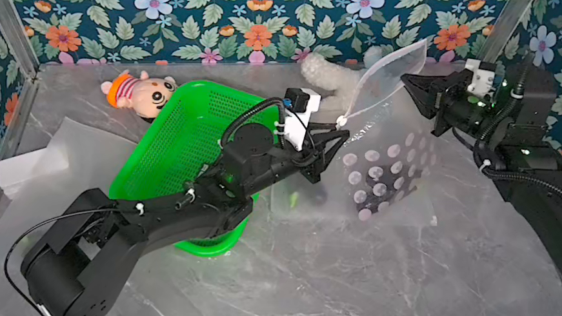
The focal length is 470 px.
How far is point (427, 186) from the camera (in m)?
0.972
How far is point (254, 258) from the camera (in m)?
0.911
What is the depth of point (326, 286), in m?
0.877
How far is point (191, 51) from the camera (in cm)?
122.1
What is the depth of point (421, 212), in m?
0.973
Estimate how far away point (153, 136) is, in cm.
98.2
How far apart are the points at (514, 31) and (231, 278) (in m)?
0.883
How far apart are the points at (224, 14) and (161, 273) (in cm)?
60.9
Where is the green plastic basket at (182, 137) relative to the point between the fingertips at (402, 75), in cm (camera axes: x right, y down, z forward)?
-39.9, 11.8, 26.7
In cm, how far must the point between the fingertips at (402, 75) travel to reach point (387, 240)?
34.1
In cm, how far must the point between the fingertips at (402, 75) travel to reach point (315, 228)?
35.0
